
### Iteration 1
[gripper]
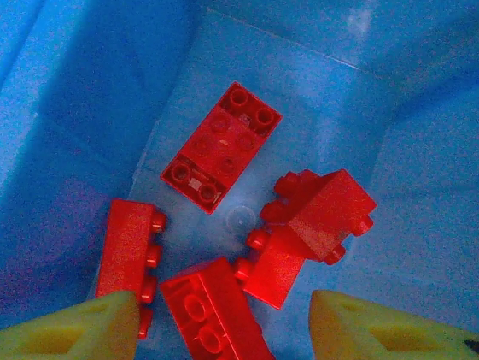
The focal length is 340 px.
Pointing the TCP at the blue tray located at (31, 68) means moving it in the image up.

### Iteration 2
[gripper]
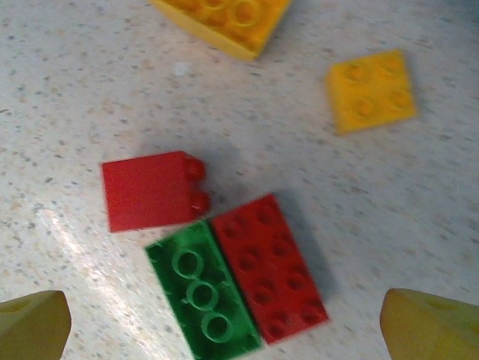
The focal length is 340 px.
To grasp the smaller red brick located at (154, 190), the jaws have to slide left.
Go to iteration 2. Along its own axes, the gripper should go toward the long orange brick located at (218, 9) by 0 in to the left and 3 in up.
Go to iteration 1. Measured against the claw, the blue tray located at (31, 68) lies left.
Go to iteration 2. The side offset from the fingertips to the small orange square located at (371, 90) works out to 3 in to the right.
